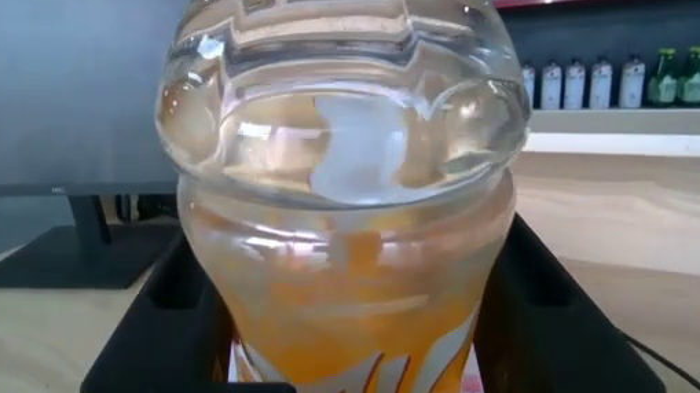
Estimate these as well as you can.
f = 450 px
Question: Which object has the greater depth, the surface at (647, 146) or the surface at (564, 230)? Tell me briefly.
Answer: It would be the surface at (564, 230).

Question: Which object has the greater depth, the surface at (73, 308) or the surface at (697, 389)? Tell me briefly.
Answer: It would be the surface at (73, 308).

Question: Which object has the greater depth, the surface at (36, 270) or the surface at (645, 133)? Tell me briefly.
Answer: It would be the surface at (36, 270).

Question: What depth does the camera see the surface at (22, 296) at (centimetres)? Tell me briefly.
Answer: 54.2 centimetres, roughly.

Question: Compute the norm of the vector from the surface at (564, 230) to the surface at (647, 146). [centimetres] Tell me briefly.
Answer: Estimated: 13.2 centimetres.

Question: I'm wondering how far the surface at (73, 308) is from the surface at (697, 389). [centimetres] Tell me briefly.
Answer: 61.2 centimetres

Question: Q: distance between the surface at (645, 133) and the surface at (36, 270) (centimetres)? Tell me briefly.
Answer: I'd say 76.4 centimetres.

